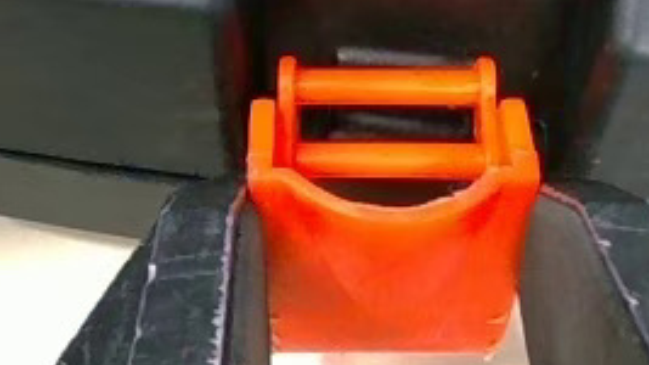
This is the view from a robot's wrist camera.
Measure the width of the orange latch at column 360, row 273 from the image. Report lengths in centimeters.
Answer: roughly 2.8 centimeters
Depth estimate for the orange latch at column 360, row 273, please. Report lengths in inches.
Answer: roughly 4.0 inches
